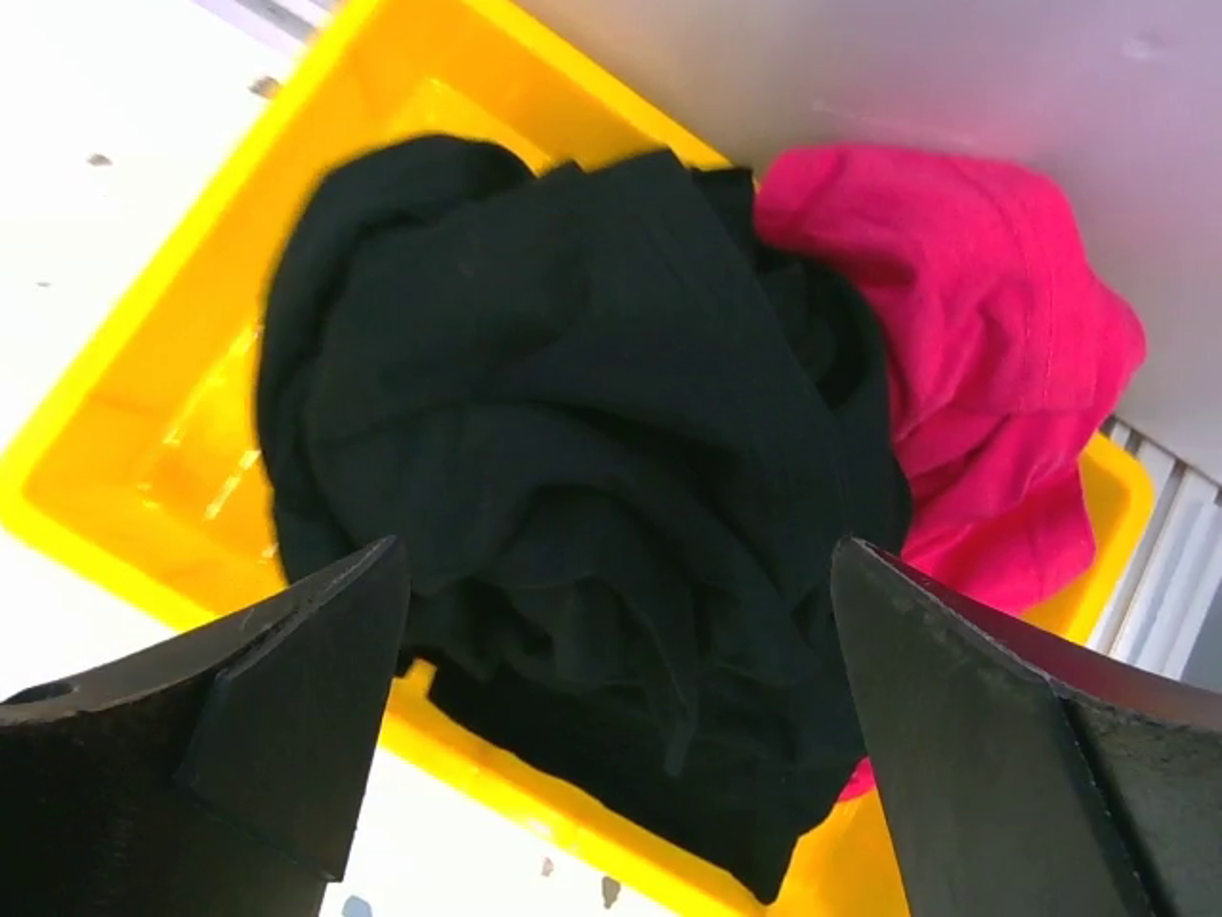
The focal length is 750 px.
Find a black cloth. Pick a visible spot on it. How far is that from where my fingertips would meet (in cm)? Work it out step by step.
Where the fingertips would meet: at (619, 561), depth ≈ 14.9 cm
Black cloth: at (608, 409), depth ≈ 19.0 cm
Forward = object depth − fingertip depth = 19.0 − 14.9 = 4.1 cm
Right of the fingertips ≈ -0.3 cm
Down from the fingertips ≈ -3.3 cm
Straight-line distance = √(forward² + right² + down²) = √(4.1² + (-0.3)² + (-3.3)²) = 5.3 cm
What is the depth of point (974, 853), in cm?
9.0
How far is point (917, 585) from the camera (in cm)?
11.6
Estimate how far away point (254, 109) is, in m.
0.31
